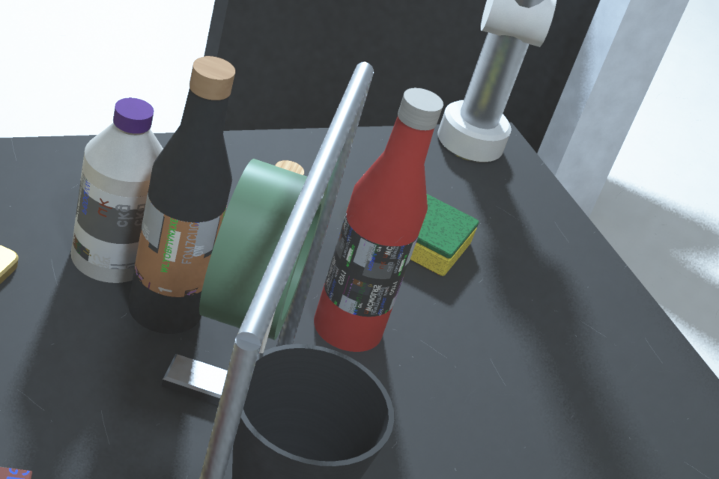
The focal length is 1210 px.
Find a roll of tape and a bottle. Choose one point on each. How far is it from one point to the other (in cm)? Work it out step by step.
Roll of tape: at (254, 245), depth ~ 69.7 cm
Bottle: at (379, 232), depth ~ 92.4 cm
Difference in the image plane ~ 7.6 cm
Depth difference = 92.4 - 69.7 = 22.7 cm
Total distance = sqrt(difference in the image plane**2 + depth difference**2) = sqrt(7.6**2 + 22.7**2) = 23.9 cm
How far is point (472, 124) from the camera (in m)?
1.263
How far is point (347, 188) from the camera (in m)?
1.180
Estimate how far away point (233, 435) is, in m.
0.564
